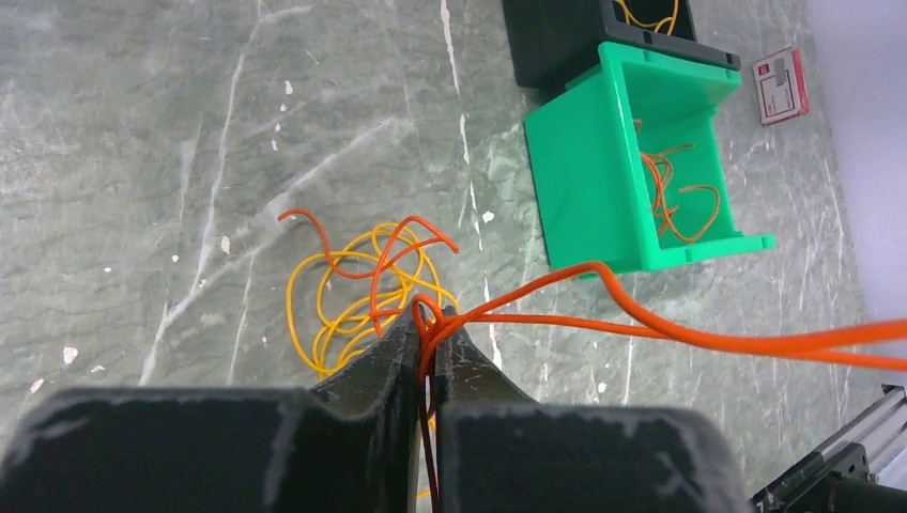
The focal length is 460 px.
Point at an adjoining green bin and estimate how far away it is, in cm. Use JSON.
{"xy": [652, 88], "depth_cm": 28.2}
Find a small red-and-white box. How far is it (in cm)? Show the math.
Location: (779, 68)
Edges: (775, 53), (786, 119)
Apparent size = sqrt((786 - 775)^2 + (119 - 53)^2) = 67 px
Actual size ≈ 7.1 cm
Distance = focal length * actual size / apparent size = 460 * 7.1 / 67 = 48.7 cm
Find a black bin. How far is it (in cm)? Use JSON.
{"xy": [558, 29], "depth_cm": 26.3}
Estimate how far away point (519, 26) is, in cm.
29.3
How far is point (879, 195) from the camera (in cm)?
61.6
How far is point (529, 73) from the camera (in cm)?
29.1
